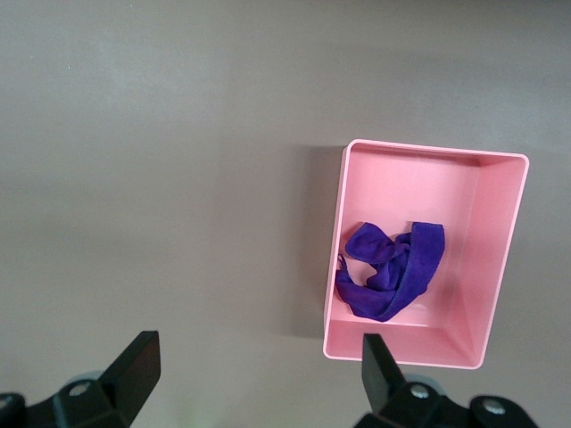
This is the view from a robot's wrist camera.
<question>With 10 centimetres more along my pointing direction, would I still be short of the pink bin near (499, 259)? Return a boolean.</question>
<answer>True</answer>
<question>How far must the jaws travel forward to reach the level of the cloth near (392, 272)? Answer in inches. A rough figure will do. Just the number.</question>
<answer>15</answer>
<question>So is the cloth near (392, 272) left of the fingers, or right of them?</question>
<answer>right</answer>
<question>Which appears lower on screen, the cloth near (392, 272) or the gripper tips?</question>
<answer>The gripper tips</answer>
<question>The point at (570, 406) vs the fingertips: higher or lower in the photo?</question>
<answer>Lower</answer>
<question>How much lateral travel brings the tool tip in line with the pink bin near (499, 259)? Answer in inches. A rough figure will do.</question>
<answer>right 12</answer>
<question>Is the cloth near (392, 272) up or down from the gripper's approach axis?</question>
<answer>down</answer>
